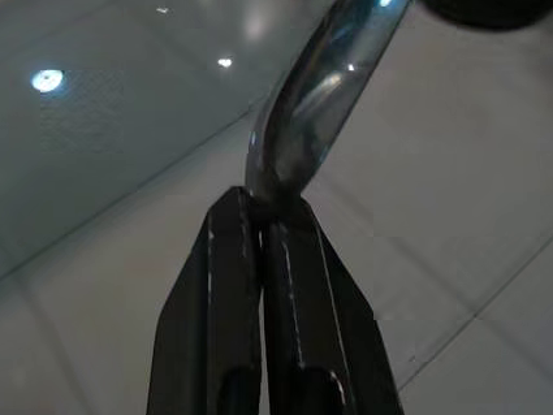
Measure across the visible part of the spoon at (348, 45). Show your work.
Real size ≈ 1.5 cm
Opposite edges: (316, 27), (377, 61)
Size in the image = √((377 − 316)² + (61 − 27)²) = 70 px
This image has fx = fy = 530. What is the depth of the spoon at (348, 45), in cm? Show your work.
Distance from the camera = focal length × real size / size in the image = 530 × 1.5 / 70 = 11.4 cm
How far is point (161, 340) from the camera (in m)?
0.076
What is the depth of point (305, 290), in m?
0.075
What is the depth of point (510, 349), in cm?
77.0
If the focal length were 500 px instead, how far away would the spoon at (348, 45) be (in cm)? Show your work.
Distance from the camera = focal length × real size / size in the image = 500 × 1.5 / 70 = 10.7 cm
